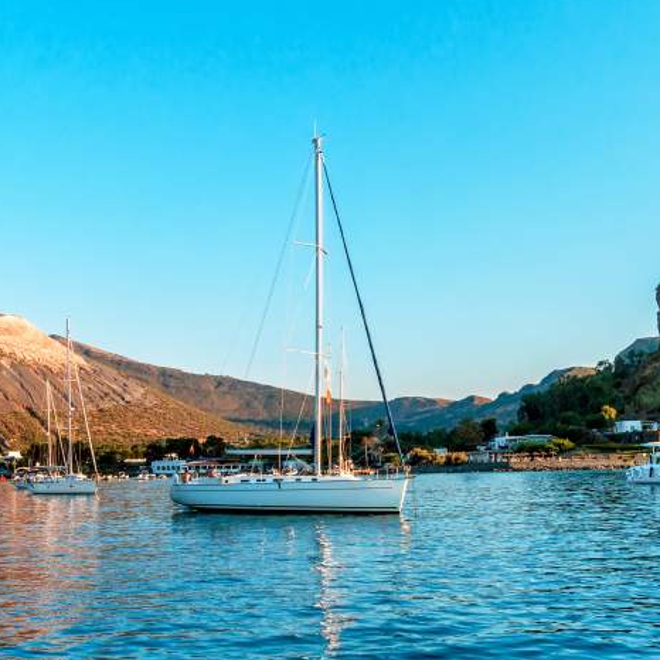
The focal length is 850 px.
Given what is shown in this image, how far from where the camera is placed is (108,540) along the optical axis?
145 ft

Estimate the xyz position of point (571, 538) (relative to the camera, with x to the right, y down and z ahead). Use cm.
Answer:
(1162, 1009, 4100)

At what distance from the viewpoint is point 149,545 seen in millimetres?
40347

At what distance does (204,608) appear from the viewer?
75.5 feet

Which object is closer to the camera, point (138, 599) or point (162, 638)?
point (162, 638)

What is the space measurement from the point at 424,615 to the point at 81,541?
89.4 ft

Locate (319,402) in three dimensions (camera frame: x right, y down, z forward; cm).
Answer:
(-65, 444, 5114)

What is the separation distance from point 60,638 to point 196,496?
38.1 meters

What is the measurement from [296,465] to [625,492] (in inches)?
1395

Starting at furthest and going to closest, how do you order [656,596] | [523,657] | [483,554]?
1. [483,554]
2. [656,596]
3. [523,657]

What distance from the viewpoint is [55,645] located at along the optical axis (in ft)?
60.8

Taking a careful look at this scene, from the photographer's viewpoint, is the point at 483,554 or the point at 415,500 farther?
the point at 415,500

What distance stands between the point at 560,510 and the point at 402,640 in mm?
43892

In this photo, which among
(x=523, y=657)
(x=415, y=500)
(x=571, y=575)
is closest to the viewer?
(x=523, y=657)

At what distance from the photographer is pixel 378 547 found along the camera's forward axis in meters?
37.4

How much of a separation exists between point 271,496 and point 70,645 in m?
35.1

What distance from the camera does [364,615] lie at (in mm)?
21766

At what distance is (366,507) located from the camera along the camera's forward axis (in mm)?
52660

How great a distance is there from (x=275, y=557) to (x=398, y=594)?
1058cm

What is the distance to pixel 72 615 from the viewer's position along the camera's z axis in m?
22.1

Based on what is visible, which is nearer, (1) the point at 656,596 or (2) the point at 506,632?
(2) the point at 506,632

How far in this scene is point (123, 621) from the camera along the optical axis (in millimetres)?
21287

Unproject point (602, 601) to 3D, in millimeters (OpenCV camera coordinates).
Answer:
(7572, 7558, 23665)
